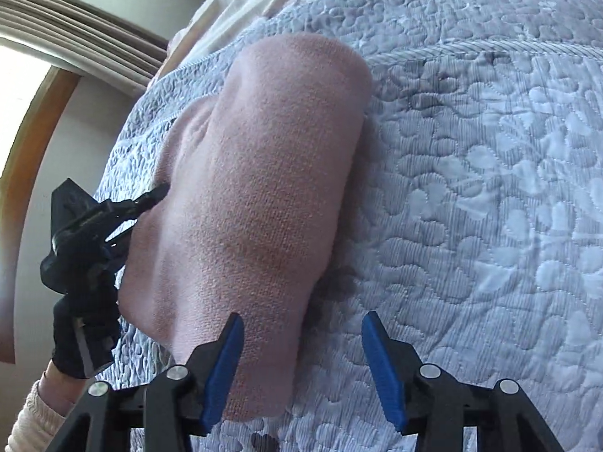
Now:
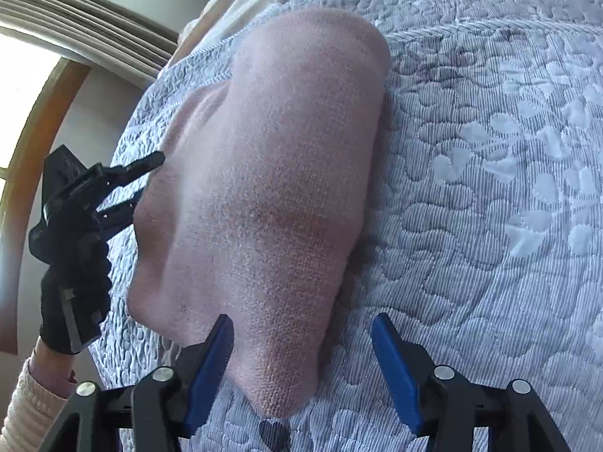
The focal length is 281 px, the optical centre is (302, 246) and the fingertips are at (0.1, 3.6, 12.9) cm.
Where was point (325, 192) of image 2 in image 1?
[288, 228]
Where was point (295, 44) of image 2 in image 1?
[276, 73]
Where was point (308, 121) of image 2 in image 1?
[279, 158]
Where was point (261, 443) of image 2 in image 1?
out of view
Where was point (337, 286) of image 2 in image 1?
[301, 314]
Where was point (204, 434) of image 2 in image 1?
[202, 444]
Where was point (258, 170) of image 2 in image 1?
[230, 204]
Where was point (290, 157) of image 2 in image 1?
[259, 193]
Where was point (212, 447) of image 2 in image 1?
out of view
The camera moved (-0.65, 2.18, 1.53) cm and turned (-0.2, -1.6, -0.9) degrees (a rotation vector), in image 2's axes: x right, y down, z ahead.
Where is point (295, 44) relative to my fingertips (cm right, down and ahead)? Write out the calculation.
In image 1: (276, 73)
Lens distortion: too large to triangulate
Depth by eye ≈ 15.1 cm
Right of the camera ≈ -0.5 cm
Down from the camera ≈ -13.3 cm
Offset = (right, down, depth) - fingertips = (-0.5, -13.3, 15.1) - (0.1, 3.6, 12.9) = (-0.6, -16.9, 2.2) cm
Is that point where the fingertips would close? no
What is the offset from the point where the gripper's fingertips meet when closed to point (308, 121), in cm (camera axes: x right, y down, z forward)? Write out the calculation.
In image 1: (279, 158)
Lens distortion: too large to triangulate
Depth by eye ≈ 14.3 cm
Right of the camera ≈ 0.3 cm
Down from the camera ≈ -6.8 cm
Offset = (right, down, depth) - fingertips = (0.3, -6.8, 14.3) - (0.1, 3.6, 12.9) = (0.2, -10.4, 1.4) cm
Is that point where the fingertips would close? no
